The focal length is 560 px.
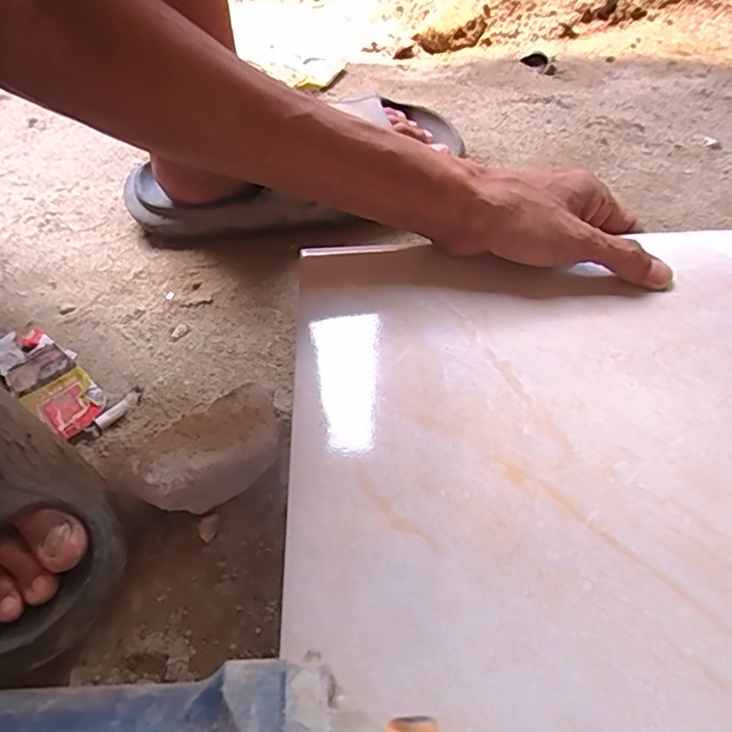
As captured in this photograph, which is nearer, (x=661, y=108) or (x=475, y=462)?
(x=475, y=462)

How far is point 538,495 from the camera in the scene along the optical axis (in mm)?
279

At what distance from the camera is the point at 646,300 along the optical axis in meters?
0.355

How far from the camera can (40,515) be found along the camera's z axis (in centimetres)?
32.1

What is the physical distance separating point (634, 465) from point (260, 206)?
1.199ft

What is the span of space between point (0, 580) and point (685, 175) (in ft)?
2.133

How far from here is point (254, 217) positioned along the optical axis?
1.653 ft

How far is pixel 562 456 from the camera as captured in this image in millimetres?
292

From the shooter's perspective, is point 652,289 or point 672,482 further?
point 652,289

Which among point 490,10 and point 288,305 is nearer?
point 288,305

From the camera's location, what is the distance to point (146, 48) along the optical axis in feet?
0.992

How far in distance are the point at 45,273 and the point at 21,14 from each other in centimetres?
25.5

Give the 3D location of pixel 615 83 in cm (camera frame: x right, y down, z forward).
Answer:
(29.1, -32.9, 65.8)

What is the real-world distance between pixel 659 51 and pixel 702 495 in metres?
0.648

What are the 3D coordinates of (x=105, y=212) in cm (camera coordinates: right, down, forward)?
(-25.1, -14.8, 54.3)

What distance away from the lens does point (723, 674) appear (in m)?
0.231

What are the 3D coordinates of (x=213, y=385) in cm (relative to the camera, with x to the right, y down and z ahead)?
(-11.5, 1.5, 42.6)

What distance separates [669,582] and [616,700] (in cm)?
5.8

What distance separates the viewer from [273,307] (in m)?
0.466

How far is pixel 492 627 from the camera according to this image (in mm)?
244

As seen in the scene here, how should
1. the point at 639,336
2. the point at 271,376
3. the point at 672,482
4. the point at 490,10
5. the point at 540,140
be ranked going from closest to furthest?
the point at 672,482 → the point at 639,336 → the point at 271,376 → the point at 540,140 → the point at 490,10

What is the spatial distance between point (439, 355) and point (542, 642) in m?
0.157

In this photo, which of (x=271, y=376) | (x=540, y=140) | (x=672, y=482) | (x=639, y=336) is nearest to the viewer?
(x=672, y=482)
